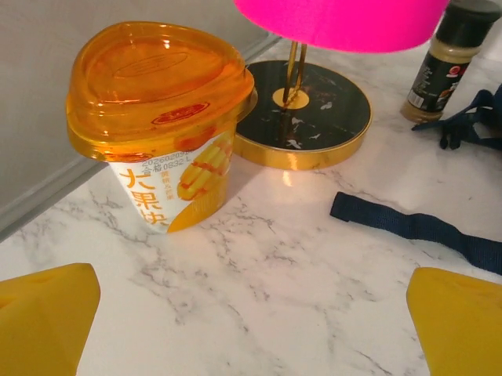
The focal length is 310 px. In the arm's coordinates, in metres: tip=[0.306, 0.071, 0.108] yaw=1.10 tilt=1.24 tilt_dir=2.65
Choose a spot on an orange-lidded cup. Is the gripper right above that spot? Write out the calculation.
Orange-lidded cup: at (161, 117)
Spot straight below the gripper: (242, 356)
Offset right in the image ≈ -0.044 m
Offset up in the image ≈ 0.076 m
Image right, in the arm's axes = (cos(yaw), sin(yaw)) = (cos(1.10), sin(1.10)) = (0.454, 0.891)
Image up, in the arm's axes = (-sin(yaw), cos(yaw)) = (-0.891, 0.454)
Move = offset right × image right + offset up × image up = -0.044 × (0.454, 0.891) + 0.076 × (-0.891, 0.454) = (-0.088, -0.005) m
Goal = tip + move = (0.306, 0.071) + (-0.088, -0.005) = (0.218, 0.066) m
Distance to move = √((-0.088)² + (-0.005)²) = 0.088 m
Lined up (within 0.02 m)? 0.088 ≥ 0.02, so no
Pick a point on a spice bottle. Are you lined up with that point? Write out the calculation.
Spice bottle: at (443, 59)
Spot straight below the gripper: (242, 356)
Offset right in the image ≈ 0.163 m
Offset up in the image ≈ 0.219 m
Image right, in the arm's axes = (cos(yaw), sin(yaw)) = (cos(1.10), sin(1.10)) = (0.454, 0.891)
Image up, in the arm's axes = (-sin(yaw), cos(yaw)) = (-0.891, 0.454)
Move = offset right × image right + offset up × image up = 0.163 × (0.454, 0.891) + 0.219 × (-0.891, 0.454) = (-0.121, 0.245) m
Goal = tip + move = (0.306, 0.071) + (-0.121, 0.245) = (0.185, 0.316) m
Distance to move = √((-0.121)² + 0.245²) = 0.273 m
Lined up (within 0.02 m)? 0.273 ≥ 0.02, so no
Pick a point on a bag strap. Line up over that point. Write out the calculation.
Bag strap: at (416, 227)
Spot straight below the gripper: (242, 356)
Offset right in the image ≈ 0.122 m
Offset up in the image ≈ 0.085 m
Image right, in the arm's axes = (cos(yaw), sin(yaw)) = (cos(1.10), sin(1.10)) = (0.454, 0.891)
Image up, in the arm's axes = (-sin(yaw), cos(yaw)) = (-0.891, 0.454)
Move = offset right × image right + offset up × image up = 0.122 × (0.454, 0.891) + 0.085 × (-0.891, 0.454) = (-0.020, 0.147) m
Goal = tip + move = (0.306, 0.071) + (-0.020, 0.147) = (0.286, 0.218) m
Distance to move = √((-0.020)² + 0.147²) = 0.148 m
Lined up already (within 0.02 m)? 0.148 ≥ 0.02, so no
